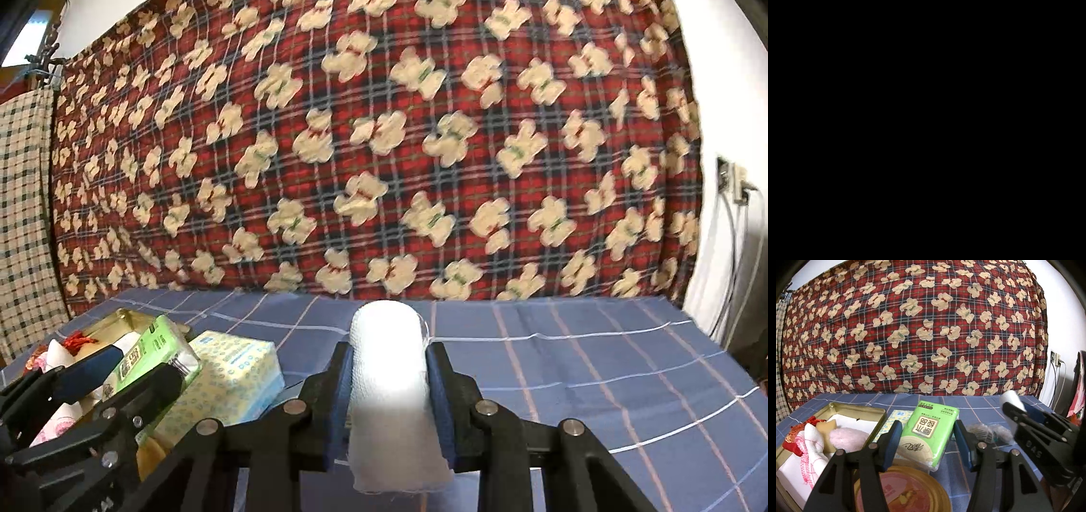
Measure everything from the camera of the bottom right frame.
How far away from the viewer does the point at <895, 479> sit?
I'd say 10.2 centimeters.

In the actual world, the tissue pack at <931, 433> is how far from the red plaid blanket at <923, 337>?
Around 35.2 centimeters.

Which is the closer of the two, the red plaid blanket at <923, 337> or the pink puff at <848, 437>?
the pink puff

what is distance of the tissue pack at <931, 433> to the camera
It's roughly 10.7 centimeters from the lens.

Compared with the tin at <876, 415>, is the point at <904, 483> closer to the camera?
yep

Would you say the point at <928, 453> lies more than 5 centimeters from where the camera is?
yep

